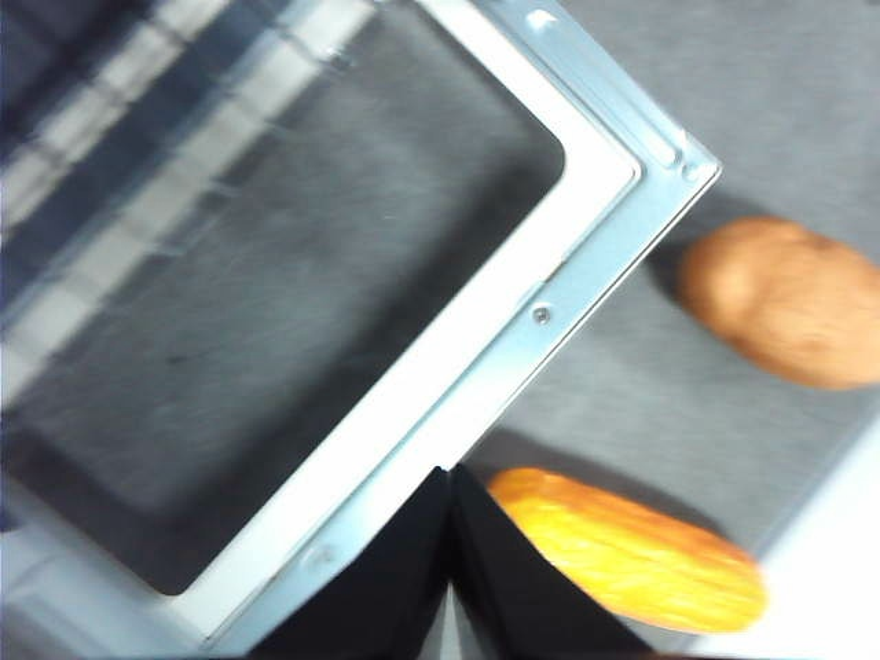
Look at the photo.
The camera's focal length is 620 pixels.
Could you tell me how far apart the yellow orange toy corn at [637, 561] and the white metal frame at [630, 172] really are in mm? 147 millimeters
